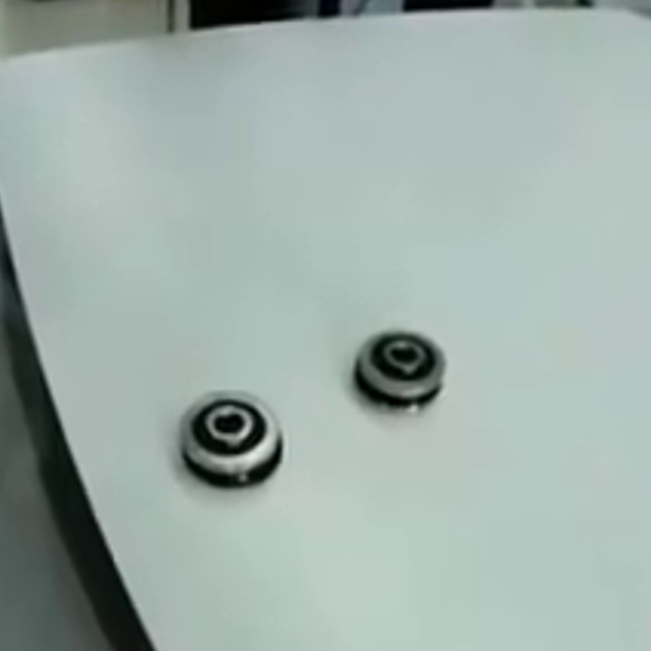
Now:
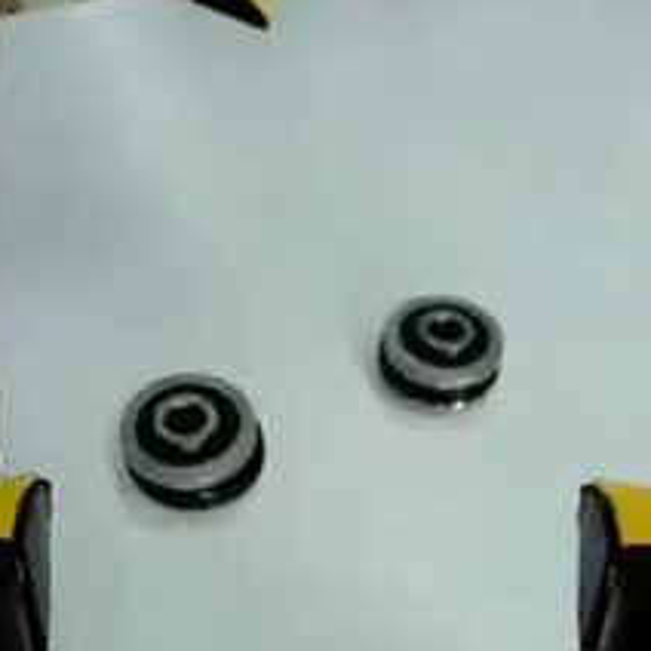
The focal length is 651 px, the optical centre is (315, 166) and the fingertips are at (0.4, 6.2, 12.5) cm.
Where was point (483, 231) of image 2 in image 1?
[426, 273]
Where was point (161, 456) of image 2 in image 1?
[210, 448]
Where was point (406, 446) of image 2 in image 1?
[386, 444]
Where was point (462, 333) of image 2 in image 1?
[416, 357]
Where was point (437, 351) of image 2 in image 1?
[398, 370]
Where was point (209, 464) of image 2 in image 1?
[246, 455]
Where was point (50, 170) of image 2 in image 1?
[50, 207]
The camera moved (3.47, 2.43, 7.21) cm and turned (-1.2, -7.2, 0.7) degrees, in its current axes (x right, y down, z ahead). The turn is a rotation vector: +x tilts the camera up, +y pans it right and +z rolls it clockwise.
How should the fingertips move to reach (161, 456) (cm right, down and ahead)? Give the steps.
In image 1: (210, 448)
Lens distortion: large, but it mostly cancels out here
Corrected for the turn = (210, 448) rotated by (1.2, 7.2, -0.7) degrees = (297, 429)
Shift in x = 297 − 161 = 136 px
Pixels from centre = 297 − 315 = -18 px
Depth = (focal length × move right − pixels from centre × move ahead) ÷ shift = (651 × 3.47 − (-18) × 7.21) ÷ 136 = (2258.97 − (-129.78)) ÷ 136 = 2388.75 ÷ 136 = 17.6 cm
Right of the camera ≈ -4.6 cm
Down from the camera ≈ 8.6 cm
From the fingertips = (right, down, depth) − fingertips = (-4.6, 8.6, 17.6) − (0.4, 6.2, 12.5) = (-5.0, 2.4, 5.1) cm
Between the fingers? no
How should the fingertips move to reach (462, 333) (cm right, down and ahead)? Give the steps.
In image 1: (416, 357)
Lens distortion: small
Corrected for the turn = (416, 357) rotated by (1.2, 7.2, -0.7) degrees = (503, 346)
Shift in x = 503 − 462 = 41 px
Pixels from centre = 503 − 315 = 188 px
Depth = (focal length × move right − pixels from centre × move ahead) ÷ shift = (651 × 3.47 − 188 × 7.21) ÷ 41 = (2258.97 − 1355.48) ÷ 41 = 903.49 ÷ 41 = 22.0 cm
Right of the camera ≈ 5.2 cm
Down from the camera ≈ 5.9 cm
From the fingertips = (right, down, depth) − fingertips = (5.2, 5.9, 22.0) − (0.4, 6.2, 12.5) = (4.8, -0.3, 9.5) cm
Between the fingers? no
